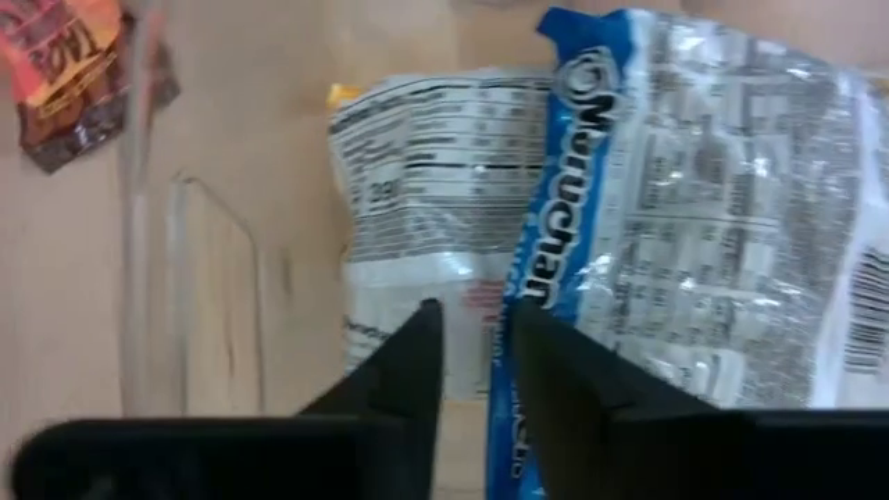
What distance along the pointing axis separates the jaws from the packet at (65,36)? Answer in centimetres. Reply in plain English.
To be level with the packet at (65,36), the gripper must still advance 13.6 cm.
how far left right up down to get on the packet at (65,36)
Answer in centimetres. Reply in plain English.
Getting the TCP in line with the packet at (65,36) takes 18.7 cm left and 7.4 cm up.
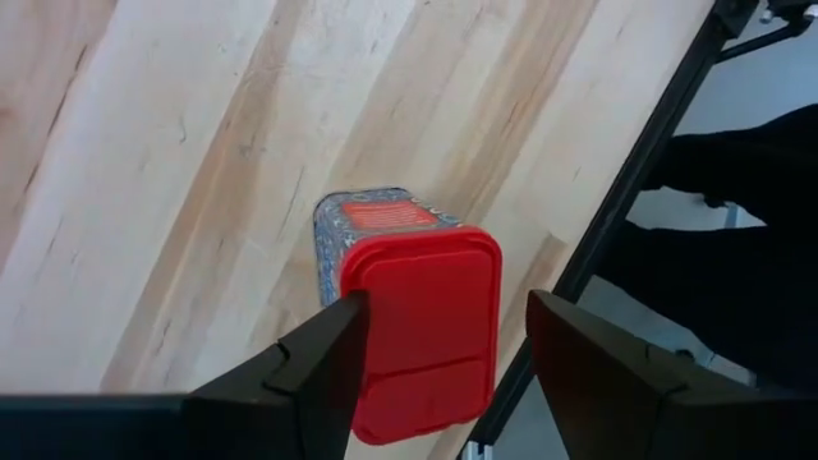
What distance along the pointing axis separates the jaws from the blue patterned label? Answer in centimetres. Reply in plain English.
To be level with the blue patterned label, the gripper must still advance 3.6 cm.
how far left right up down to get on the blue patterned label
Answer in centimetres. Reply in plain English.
Getting the TCP in line with the blue patterned label takes 2.7 cm left and 1.4 cm up.
